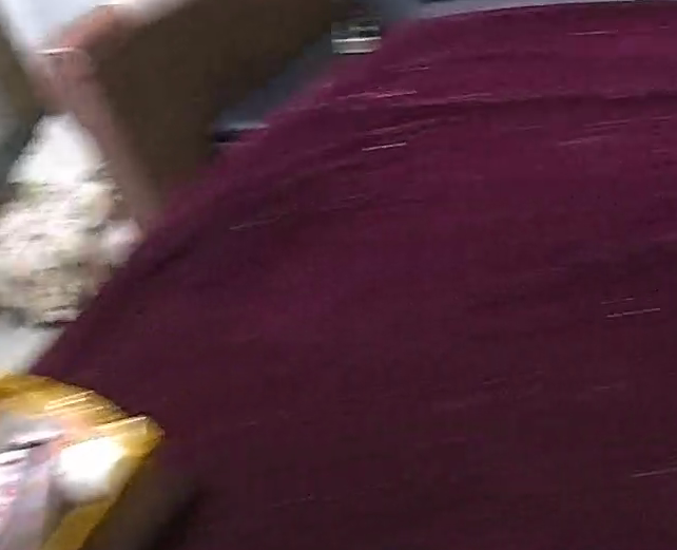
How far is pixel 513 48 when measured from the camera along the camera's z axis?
564mm

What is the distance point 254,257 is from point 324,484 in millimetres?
205

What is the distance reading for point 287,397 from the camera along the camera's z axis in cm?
31.0

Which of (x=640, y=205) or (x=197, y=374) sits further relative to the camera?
(x=197, y=374)

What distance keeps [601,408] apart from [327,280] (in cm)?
18.6

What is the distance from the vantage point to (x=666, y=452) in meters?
0.201

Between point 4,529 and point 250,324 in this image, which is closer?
point 4,529

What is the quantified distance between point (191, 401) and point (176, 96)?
1235 millimetres

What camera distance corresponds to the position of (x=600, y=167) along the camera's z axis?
357 millimetres

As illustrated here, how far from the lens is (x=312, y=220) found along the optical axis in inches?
17.31

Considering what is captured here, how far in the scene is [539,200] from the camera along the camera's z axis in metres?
0.354

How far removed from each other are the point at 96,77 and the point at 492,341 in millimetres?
1251

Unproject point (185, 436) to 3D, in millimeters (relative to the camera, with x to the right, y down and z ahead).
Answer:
(-80, 78, 321)

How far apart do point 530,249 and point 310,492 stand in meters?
0.163

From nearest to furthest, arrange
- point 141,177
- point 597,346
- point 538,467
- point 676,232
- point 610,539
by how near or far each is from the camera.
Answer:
point 610,539
point 538,467
point 597,346
point 676,232
point 141,177

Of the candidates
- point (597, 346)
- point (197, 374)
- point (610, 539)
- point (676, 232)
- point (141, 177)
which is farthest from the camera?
point (141, 177)

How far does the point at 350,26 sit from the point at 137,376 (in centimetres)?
147.2

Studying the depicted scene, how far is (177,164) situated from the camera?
1.467 meters

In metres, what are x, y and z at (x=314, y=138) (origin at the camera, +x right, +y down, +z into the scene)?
(-0.023, -0.115, 0.543)

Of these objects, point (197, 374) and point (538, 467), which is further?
point (197, 374)

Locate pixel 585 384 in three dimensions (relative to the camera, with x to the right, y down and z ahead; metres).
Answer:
(0.097, 0.042, 0.241)

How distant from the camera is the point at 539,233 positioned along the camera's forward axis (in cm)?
32.8

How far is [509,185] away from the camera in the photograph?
37.8 centimetres
